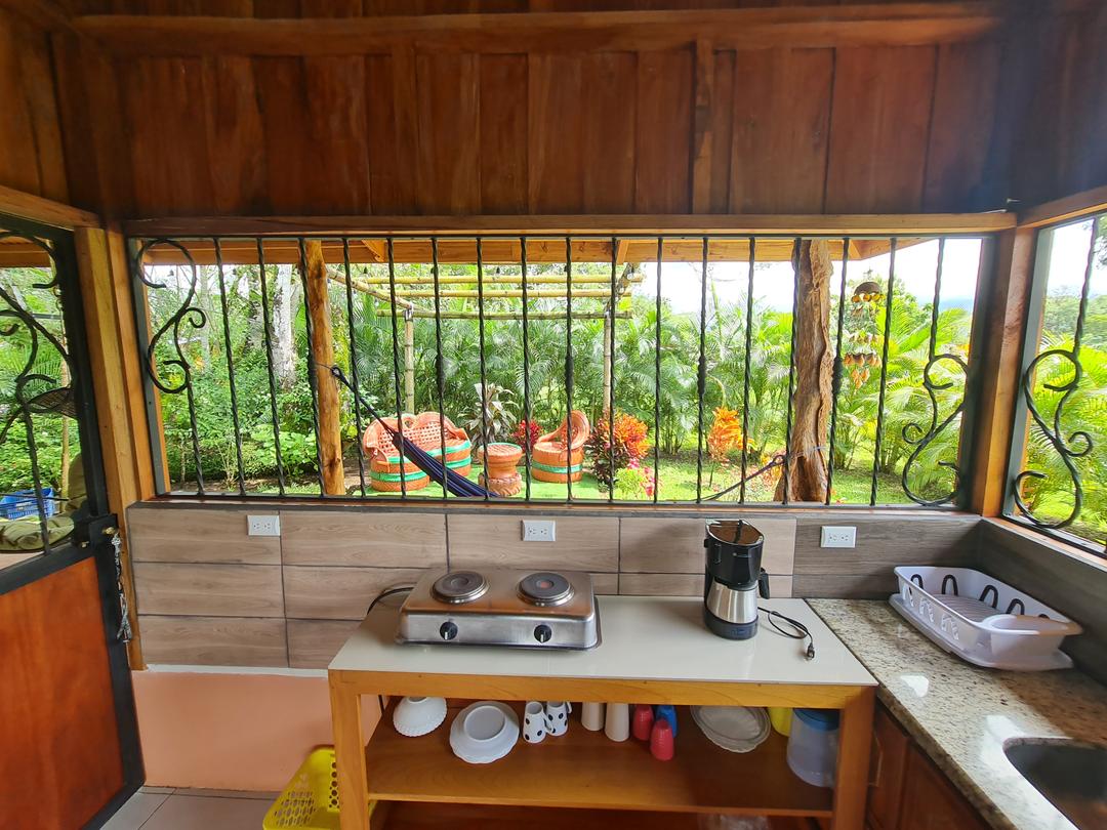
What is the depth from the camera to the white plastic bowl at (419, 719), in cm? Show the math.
Opposite edges: (392, 717), (446, 717)
Real size across the view ≈ 14.6 cm
Apparent size = 446 − 392 = 54 px
Focal length ≈ 450 px
Distance = focal length × real size / apparent size = 450 × 14.6 / 54 = 121.7 cm
